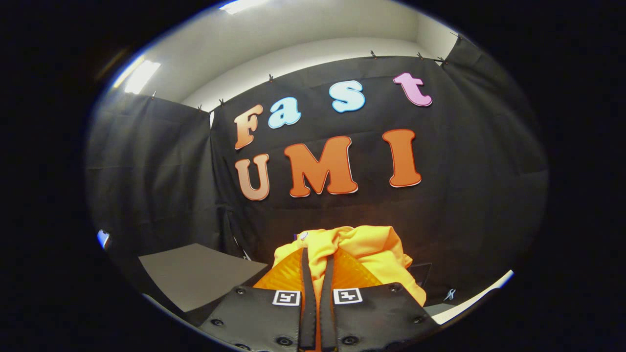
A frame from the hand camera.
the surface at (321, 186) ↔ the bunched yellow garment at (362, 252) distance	0.709 m.
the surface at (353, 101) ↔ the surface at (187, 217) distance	1.377 m.
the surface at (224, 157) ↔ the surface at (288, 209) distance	0.705 m.
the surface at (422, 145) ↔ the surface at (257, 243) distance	1.328 m.
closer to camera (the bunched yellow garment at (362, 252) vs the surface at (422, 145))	The bunched yellow garment at (362, 252).
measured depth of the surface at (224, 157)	1.075 m.
